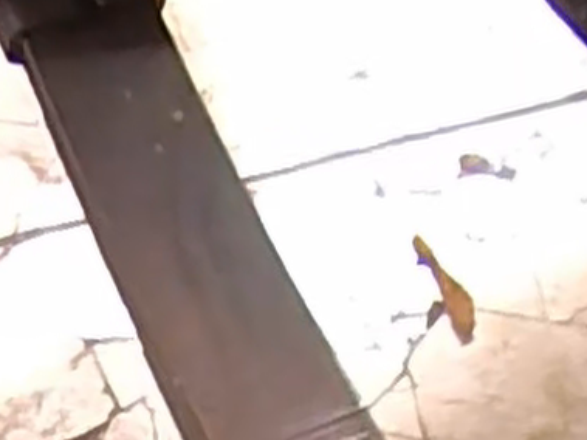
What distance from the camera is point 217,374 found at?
0.464 metres

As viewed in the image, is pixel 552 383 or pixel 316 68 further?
pixel 316 68

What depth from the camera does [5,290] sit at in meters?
0.802

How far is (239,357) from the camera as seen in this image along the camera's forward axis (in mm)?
469

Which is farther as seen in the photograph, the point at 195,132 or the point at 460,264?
the point at 460,264

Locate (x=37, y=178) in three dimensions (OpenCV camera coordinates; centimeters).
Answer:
(-18.4, -3.0, 87.1)

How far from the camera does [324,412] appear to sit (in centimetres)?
46.5

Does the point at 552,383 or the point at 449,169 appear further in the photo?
the point at 449,169

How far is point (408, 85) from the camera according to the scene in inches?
39.33

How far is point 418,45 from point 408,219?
15.1 cm

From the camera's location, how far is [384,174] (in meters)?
0.900

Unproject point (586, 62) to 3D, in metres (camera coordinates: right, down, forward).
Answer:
(0.231, -0.125, 0.978)

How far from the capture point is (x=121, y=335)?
781 millimetres

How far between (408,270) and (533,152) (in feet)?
0.509

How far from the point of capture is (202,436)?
1.501 ft

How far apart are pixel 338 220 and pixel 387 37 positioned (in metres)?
0.143

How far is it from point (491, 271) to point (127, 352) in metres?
0.285

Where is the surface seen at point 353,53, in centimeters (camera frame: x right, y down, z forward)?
(4.5, -12.5, 91.6)

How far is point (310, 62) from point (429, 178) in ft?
0.444

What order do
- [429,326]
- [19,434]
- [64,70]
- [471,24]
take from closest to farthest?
[64,70] → [19,434] → [429,326] → [471,24]

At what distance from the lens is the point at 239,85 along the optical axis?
0.996 m

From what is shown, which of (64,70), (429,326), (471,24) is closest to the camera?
(64,70)

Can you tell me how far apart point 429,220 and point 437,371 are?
0.129 m
